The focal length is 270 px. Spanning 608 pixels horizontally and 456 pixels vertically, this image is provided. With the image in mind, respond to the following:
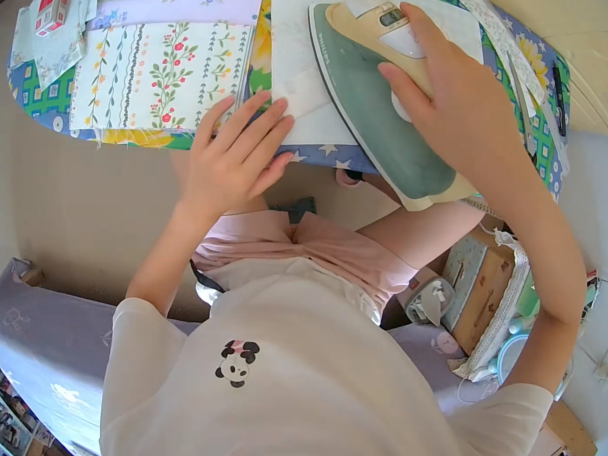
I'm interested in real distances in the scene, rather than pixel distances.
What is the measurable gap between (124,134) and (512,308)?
87.6 centimetres

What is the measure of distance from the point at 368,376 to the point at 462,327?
0.760m

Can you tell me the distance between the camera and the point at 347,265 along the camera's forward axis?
0.479 meters

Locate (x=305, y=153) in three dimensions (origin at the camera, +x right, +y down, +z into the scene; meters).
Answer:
(0.002, -0.077, 0.273)

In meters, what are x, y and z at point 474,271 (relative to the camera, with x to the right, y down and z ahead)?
(0.566, 0.146, 0.764)

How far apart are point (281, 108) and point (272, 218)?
31.1 centimetres

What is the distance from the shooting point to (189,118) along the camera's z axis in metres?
0.237

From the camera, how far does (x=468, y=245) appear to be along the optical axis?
0.799 metres

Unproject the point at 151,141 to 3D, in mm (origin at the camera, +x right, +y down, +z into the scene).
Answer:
(-159, -90, 241)

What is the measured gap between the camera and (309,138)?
0.266m

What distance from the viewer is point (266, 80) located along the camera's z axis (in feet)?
0.791

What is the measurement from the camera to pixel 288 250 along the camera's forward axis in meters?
0.478

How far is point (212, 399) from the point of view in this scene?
188 mm

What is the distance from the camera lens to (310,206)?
2.430 feet

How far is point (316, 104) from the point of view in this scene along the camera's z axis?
25.7cm
